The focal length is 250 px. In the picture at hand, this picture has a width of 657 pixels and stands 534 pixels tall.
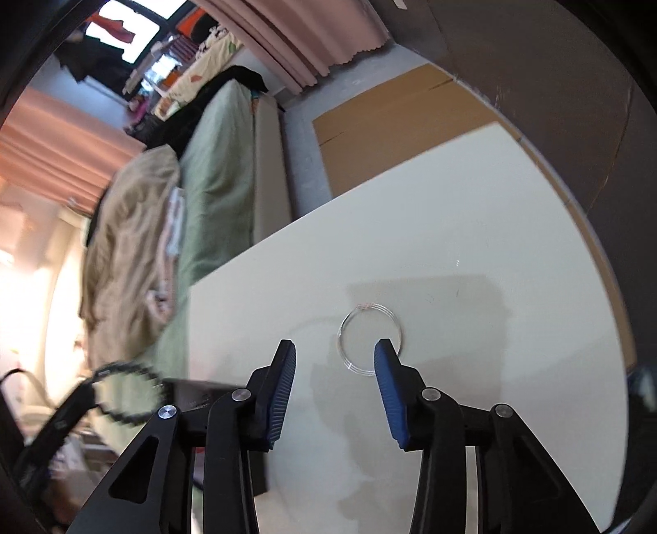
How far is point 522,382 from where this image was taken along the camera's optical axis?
11.3 cm

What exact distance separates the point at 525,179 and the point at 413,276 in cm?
12.0

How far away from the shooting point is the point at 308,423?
18.6 cm

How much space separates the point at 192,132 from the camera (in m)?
0.730

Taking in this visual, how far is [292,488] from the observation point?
172 mm

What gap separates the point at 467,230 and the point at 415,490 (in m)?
0.189

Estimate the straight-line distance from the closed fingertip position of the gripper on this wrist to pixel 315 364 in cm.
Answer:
7.7

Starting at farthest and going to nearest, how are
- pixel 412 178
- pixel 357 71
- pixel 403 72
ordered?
1. pixel 357 71
2. pixel 403 72
3. pixel 412 178

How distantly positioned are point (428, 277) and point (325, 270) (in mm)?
89

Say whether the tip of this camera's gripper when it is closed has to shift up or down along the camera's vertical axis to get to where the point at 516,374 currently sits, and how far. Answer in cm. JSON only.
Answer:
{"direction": "down", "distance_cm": 1.9}

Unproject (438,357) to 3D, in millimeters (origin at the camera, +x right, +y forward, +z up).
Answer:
(69, 150, -49)

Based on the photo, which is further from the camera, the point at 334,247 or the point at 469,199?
the point at 334,247

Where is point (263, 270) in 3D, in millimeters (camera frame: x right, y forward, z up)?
(-73, 263, 13)

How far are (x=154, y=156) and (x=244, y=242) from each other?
0.416 metres

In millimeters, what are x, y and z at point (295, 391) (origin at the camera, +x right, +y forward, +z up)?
(-32, 201, -93)

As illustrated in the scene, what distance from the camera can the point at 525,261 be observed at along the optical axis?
0.428ft

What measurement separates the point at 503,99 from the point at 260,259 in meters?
0.864

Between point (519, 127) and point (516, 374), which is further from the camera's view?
point (519, 127)

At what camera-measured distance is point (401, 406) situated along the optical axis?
7.2cm

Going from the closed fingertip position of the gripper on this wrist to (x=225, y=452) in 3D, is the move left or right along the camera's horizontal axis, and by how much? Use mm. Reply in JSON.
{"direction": "left", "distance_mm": 29}

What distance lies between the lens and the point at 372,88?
0.947 metres

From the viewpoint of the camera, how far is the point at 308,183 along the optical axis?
0.960 metres

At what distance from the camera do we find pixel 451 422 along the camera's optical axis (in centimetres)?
6.1

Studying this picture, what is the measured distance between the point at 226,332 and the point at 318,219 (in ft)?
0.535

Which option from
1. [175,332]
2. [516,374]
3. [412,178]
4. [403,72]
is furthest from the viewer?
[403,72]

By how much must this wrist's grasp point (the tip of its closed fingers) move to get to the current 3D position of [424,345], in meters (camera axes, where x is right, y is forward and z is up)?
(0.060, 0.028, -0.005)
